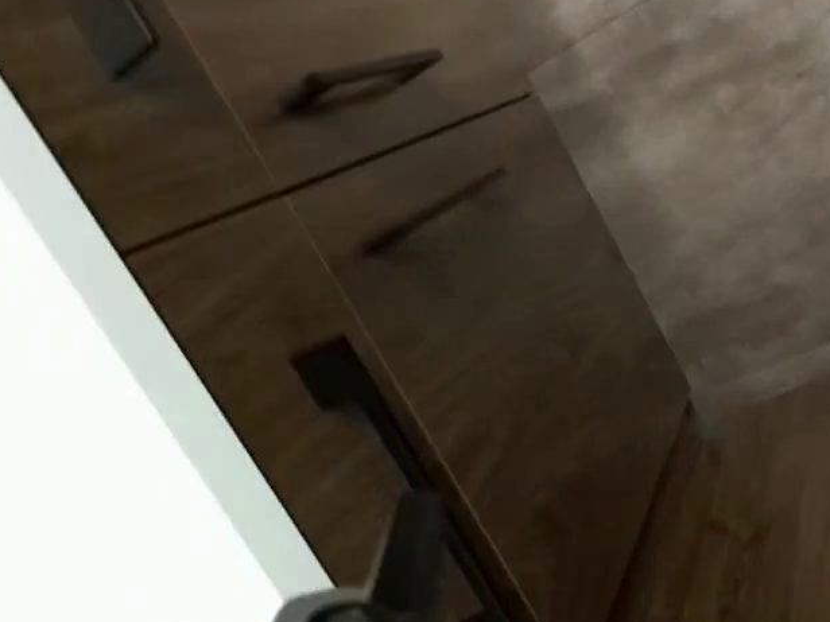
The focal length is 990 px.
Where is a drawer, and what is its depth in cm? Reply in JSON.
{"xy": [456, 228], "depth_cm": 78.6}
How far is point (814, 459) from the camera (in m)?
0.93
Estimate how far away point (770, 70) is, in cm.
109.8
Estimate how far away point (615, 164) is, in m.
1.19
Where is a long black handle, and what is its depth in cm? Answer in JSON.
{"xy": [390, 70], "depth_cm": 74.9}
